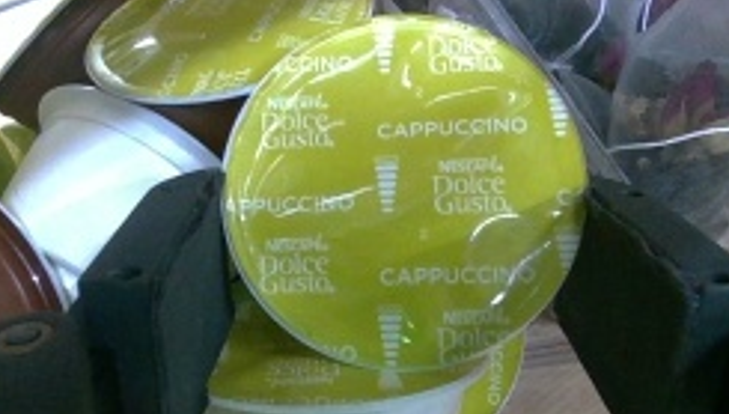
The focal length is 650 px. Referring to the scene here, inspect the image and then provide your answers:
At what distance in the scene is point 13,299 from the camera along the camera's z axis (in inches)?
3.84

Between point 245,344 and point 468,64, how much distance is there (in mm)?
48

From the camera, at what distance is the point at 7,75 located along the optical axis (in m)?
0.130

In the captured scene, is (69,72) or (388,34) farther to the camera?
(69,72)

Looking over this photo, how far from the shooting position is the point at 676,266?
74 mm

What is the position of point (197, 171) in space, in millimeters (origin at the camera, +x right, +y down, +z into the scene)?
(-27, -6, 106)

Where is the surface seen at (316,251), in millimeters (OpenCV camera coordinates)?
(-6, 6, 85)

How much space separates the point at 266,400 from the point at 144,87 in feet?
0.182

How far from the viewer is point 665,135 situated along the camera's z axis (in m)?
0.122

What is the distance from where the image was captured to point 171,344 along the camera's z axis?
7.3cm

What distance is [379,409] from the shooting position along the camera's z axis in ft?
0.273

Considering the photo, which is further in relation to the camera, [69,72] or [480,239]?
[69,72]

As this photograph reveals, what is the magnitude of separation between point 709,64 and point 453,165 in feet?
0.235

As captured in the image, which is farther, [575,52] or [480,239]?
[575,52]

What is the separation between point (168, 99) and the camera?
103 mm

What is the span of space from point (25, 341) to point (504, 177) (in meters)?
0.061

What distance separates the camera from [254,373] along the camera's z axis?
3.08 inches

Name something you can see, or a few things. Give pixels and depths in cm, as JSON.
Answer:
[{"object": "green-lidded Cappuccino capsule", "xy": [394, 195], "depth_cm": 8.6}]
